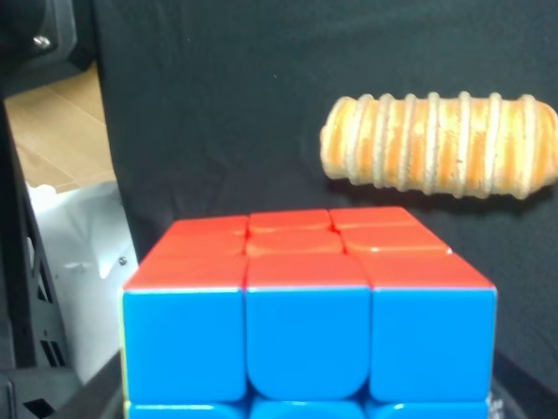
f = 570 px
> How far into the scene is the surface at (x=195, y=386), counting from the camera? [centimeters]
approx. 9.0 cm
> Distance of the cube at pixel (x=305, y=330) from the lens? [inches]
approx. 3.5 in
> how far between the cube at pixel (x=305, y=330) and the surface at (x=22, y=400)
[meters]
approx. 0.411 m
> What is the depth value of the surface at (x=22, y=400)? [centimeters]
approx. 42.9 cm
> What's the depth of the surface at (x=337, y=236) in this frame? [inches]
approx. 4.5 in
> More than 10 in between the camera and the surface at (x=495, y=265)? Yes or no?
yes
